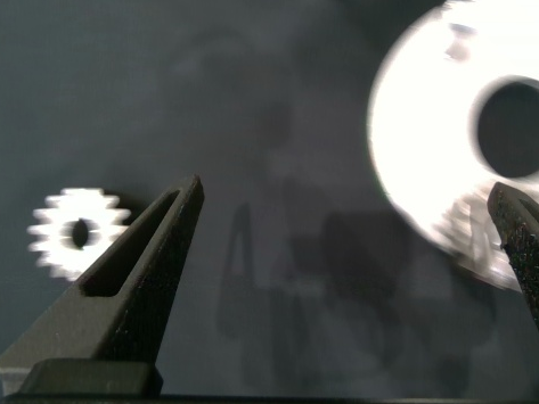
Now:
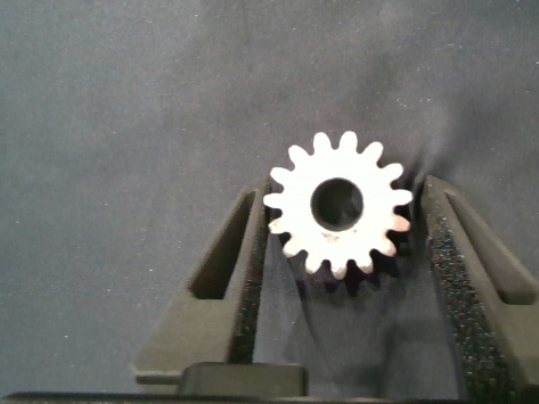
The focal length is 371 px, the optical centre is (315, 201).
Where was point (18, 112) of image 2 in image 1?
out of view
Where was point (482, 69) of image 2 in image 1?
[174, 123]
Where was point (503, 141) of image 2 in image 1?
[199, 162]
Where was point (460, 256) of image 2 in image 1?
on the gripper
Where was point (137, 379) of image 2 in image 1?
on the gripper
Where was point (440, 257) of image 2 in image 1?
on the gripper
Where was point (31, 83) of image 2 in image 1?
out of view
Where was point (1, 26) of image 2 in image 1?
out of view
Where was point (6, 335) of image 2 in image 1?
out of view
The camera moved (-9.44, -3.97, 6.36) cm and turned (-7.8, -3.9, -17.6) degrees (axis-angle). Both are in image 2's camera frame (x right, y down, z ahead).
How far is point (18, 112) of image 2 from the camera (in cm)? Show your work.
Match in image 1: out of view, so can't triangulate
Estimated depth ≈ 13.8 cm
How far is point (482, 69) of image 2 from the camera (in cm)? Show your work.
Match in image 1: (174, 123)
Lens distortion: small
With the camera's turn undone = (174, 123) rotated by (7.8, 3.9, 17.6) degrees = (235, 35)
Parallax in x = 235 - 482 = -247 px
Pixels from centre = 235 - 315 = -80 px
Depth = (focal length * move right - pixels from centre * move ahead) / parallax = (371 * (-9.44) - (-80) * 6.36) / (-247) = (-3502.24 - (-508.8)) / (-247) = -2993.44 / (-247) = 12.1 cm
